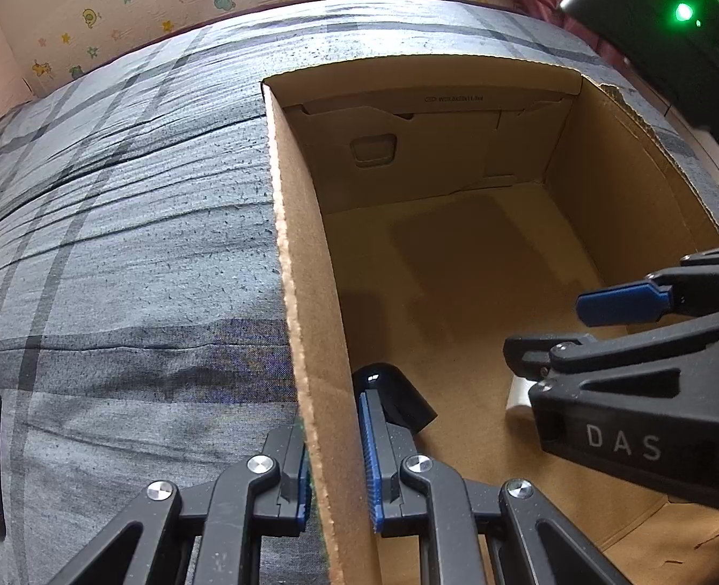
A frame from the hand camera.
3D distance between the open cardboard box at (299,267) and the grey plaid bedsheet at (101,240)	11 inches
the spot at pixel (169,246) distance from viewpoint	9 inches
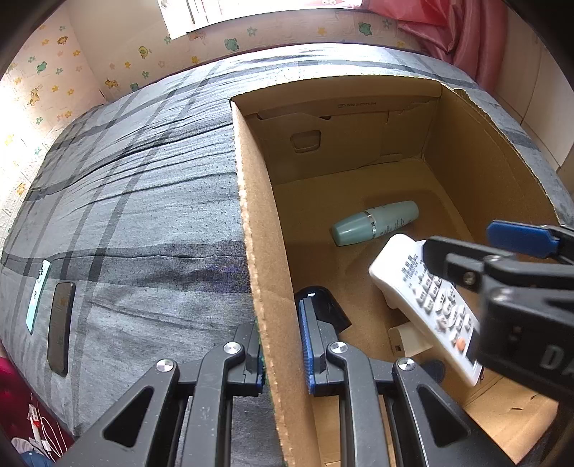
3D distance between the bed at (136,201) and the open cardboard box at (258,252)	12 inches
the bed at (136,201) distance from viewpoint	11 inches
